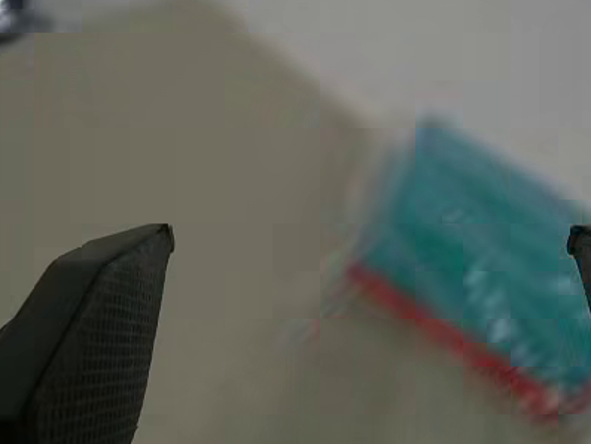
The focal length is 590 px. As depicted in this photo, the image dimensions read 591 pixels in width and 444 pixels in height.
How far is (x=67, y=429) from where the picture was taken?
6.5 cm

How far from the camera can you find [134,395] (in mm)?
86

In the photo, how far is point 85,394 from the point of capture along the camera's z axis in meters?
0.069

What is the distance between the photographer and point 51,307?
7.0 cm

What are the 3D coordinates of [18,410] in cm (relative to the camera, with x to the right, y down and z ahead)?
(-2.6, 1.8, 5.8)

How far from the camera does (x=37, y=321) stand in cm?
6.8

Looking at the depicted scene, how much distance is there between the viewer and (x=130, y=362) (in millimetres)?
85

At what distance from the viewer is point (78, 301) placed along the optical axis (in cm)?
7.0

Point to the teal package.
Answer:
(499, 273)

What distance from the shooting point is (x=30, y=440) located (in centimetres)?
5.9
